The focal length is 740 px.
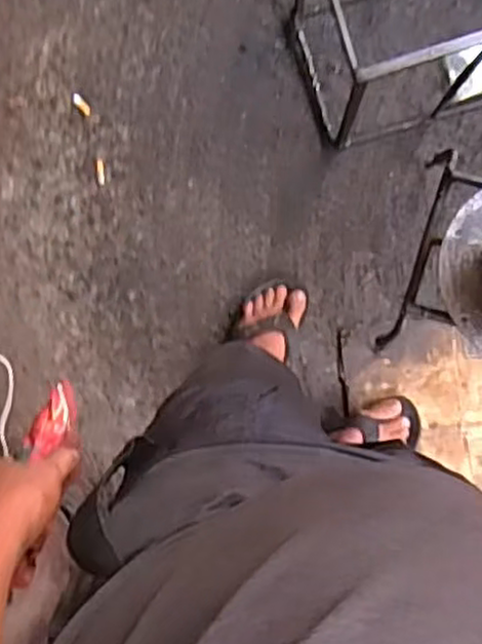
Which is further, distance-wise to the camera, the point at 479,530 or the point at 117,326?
the point at 117,326

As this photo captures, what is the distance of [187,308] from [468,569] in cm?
102.9

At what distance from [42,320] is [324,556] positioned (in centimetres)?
109.8

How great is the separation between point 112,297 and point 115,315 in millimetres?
33

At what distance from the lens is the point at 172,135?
1276 millimetres

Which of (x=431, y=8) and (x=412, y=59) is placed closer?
(x=412, y=59)

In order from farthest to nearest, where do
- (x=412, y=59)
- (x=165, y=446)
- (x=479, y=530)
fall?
(x=412, y=59) > (x=165, y=446) > (x=479, y=530)

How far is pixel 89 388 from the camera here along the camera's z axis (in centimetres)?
129.4

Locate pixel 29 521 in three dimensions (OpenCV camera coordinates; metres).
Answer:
(-0.142, 0.132, 0.500)

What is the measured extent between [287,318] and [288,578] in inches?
38.32

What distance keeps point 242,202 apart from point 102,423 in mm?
452

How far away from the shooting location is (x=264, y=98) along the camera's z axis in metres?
1.257

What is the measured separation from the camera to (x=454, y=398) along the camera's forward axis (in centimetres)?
122.8

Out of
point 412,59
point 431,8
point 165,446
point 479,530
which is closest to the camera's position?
point 479,530

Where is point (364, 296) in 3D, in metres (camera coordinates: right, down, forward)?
(0.210, -0.044, 1.252)

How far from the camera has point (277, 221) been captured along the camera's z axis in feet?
4.132

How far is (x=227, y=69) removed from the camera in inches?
49.73

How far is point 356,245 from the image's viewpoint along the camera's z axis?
1251 mm

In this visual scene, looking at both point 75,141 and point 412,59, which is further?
point 75,141

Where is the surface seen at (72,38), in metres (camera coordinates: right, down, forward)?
(-0.301, -0.505, 1.285)

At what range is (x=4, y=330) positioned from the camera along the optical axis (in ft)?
4.292

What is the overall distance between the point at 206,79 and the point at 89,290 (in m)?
0.422

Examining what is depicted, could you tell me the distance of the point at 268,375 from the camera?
79.9cm
